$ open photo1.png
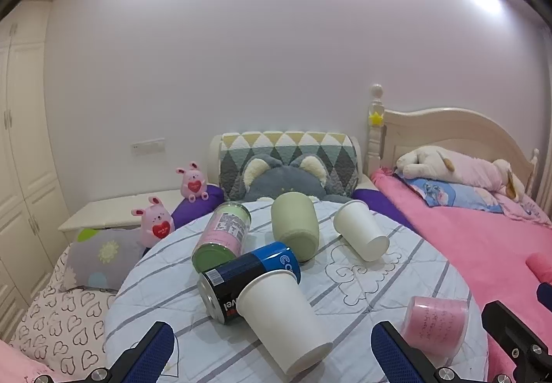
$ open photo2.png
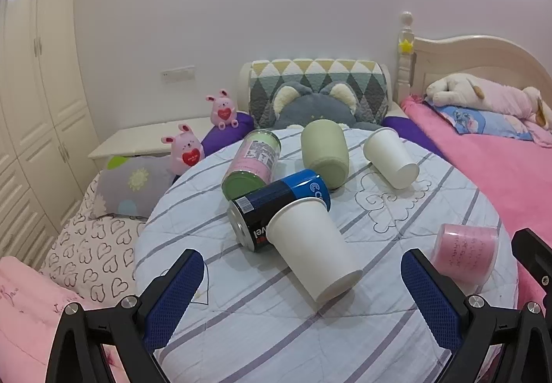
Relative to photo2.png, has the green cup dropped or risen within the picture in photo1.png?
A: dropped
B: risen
A
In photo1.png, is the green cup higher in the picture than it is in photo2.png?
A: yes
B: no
B
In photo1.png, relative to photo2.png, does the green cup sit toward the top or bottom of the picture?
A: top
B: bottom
B
